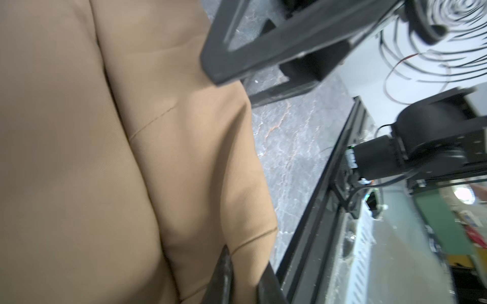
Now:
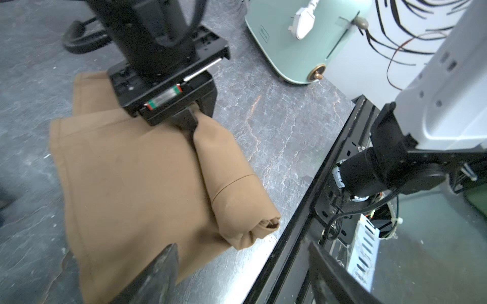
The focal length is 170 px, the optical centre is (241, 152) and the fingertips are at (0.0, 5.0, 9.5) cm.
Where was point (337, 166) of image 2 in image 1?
[350, 148]
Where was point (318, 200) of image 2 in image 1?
[336, 174]
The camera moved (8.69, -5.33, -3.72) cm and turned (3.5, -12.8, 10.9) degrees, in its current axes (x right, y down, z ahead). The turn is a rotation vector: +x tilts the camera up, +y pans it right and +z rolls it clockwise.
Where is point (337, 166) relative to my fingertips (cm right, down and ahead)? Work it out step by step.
In image 1: (350, 148)
Lens distortion: small
With the camera's turn undone = (350, 148) rotated by (-3.5, 12.8, -10.9) degrees = (410, 130)
Disparity in x = 410 − 337 = 73 px
Pixels from centre = 410 − 241 = 169 px
Depth = (focal length × move right − pixels from centre × move ahead) ÷ disparity = (170 × 8.69 − 169 × (-3.72)) ÷ 73 = (1477.3 − (-628.68)) ÷ 73 = 2105.98 ÷ 73 = 28.8 cm
Right of the camera ≈ 16.2 cm
Down from the camera ≈ 2.2 cm
From the fingertips = (right, down, depth) − fingertips = (16.2, 2.2, 28.8) − (0.0, 5.0, 9.5) = (16.2, -2.8, 19.3) cm
Between the fingers? no
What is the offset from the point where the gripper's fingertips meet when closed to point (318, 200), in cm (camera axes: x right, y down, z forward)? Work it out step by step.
In image 1: (336, 174)
Lens distortion: small
With the camera's turn undone = (336, 174) rotated by (-3.5, 12.8, -10.9) degrees = (399, 164)
Disparity in x = 399 − 318 = 81 px
Pixels from centre = 399 − 241 = 158 px
Depth = (focal length × move right − pixels from centre × move ahead) ÷ disparity = (170 × 8.69 − 158 × (-3.72)) ÷ 81 = (1477.3 − (-587.76)) ÷ 81 = 2065.06 ÷ 81 = 25.5 cm
Right of the camera ≈ 11.5 cm
Down from the camera ≈ 6.7 cm
From the fingertips = (right, down, depth) − fingertips = (11.5, 6.7, 25.5) − (0.0, 5.0, 9.5) = (11.5, 1.7, 16.0) cm
Between the fingers? no
